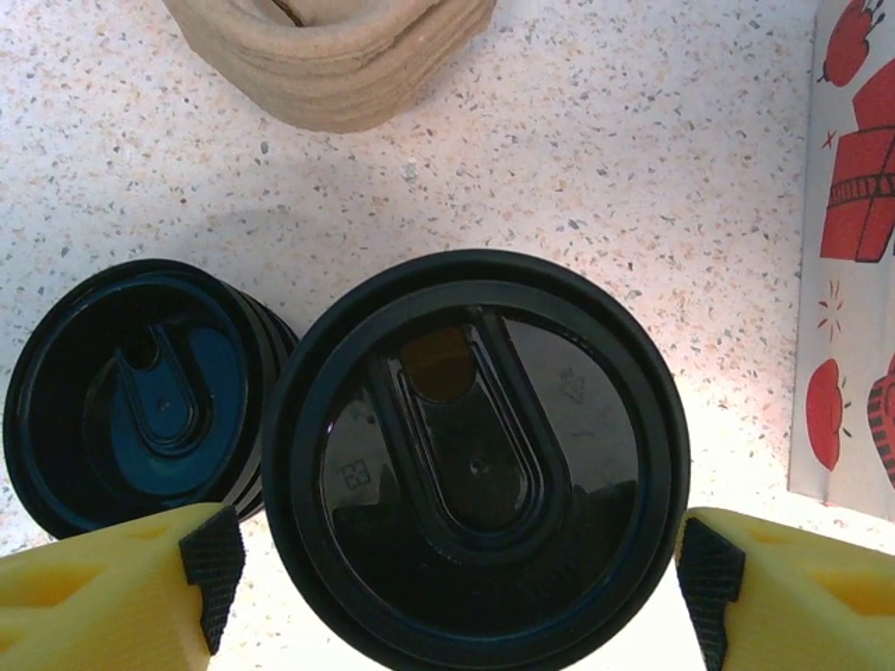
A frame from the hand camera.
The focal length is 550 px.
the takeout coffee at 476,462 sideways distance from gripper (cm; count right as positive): 0.4
